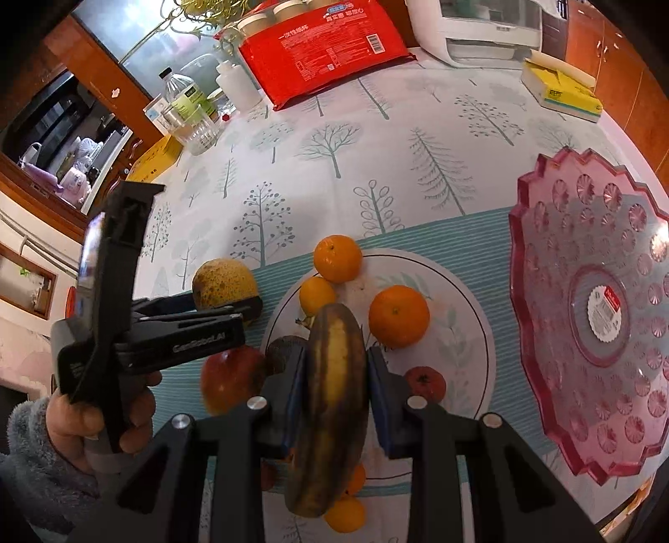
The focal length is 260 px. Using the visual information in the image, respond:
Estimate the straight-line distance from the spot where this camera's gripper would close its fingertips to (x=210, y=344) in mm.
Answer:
77

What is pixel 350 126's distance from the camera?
30.2 centimetres

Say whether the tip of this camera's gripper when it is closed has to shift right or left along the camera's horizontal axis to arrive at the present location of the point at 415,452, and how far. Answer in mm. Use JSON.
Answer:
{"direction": "right", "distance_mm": 23}

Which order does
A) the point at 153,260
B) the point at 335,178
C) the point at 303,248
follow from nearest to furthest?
the point at 303,248
the point at 335,178
the point at 153,260

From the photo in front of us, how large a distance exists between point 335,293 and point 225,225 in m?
0.19

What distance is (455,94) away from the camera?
276mm

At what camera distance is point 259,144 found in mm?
351

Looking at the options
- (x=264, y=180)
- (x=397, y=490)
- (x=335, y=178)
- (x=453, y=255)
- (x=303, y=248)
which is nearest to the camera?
(x=397, y=490)

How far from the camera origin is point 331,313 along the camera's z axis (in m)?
0.12

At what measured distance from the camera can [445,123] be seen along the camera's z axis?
25.9cm

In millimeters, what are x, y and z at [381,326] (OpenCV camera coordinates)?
(32, 28, 175)

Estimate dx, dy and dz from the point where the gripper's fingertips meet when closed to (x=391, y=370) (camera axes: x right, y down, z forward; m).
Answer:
(0.043, 0.029, 0.061)

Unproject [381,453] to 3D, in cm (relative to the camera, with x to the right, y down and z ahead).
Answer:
(3.6, 13.1, 16.9)

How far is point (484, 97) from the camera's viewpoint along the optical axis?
0.850 ft

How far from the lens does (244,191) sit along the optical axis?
0.32 meters

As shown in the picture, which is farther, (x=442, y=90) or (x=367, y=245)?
(x=442, y=90)

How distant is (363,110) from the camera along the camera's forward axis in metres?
0.31

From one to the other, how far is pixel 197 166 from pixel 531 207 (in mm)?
516

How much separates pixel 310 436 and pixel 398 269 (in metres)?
0.16

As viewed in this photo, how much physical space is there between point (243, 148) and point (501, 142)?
38.5cm

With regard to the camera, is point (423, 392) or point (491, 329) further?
point (491, 329)

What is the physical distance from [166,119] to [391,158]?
0.57 meters

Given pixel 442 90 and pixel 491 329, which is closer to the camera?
pixel 491 329

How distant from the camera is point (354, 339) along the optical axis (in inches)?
4.46

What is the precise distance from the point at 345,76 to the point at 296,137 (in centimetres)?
17.6

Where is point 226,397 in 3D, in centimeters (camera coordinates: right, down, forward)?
(-7.9, 8.0, 16.2)

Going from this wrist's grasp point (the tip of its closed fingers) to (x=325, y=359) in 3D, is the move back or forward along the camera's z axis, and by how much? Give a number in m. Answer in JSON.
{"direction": "back", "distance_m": 0.025}
